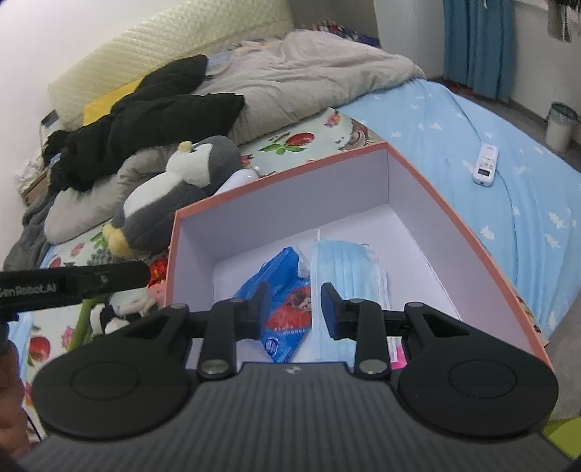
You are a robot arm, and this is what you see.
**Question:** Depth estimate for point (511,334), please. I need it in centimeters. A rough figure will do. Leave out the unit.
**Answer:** 16

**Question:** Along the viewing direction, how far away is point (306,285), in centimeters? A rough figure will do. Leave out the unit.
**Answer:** 34

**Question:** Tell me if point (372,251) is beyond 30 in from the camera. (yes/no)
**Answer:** No

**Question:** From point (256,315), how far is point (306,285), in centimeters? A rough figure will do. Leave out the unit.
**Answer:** 24

